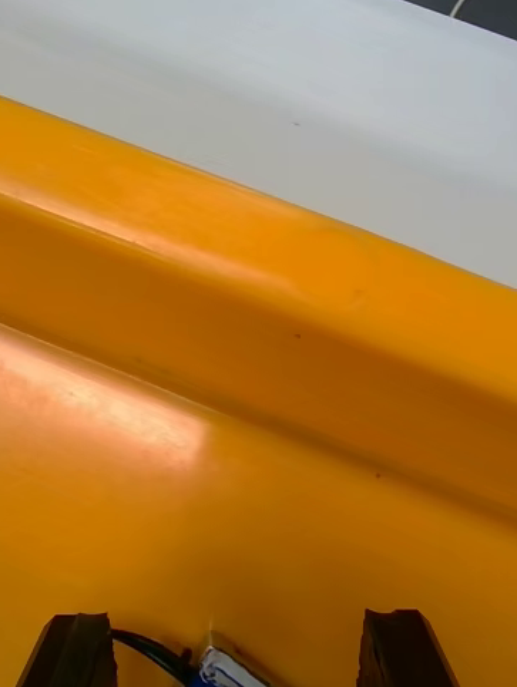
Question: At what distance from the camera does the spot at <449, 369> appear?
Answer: 7.3 cm

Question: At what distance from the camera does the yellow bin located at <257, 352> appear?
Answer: 9.1 cm

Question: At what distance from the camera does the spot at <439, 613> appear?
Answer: 12.6 cm

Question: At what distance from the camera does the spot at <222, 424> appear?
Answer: 13.4 cm

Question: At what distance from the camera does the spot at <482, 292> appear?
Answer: 7.5 cm

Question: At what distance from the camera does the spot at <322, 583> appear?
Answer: 12.5 cm

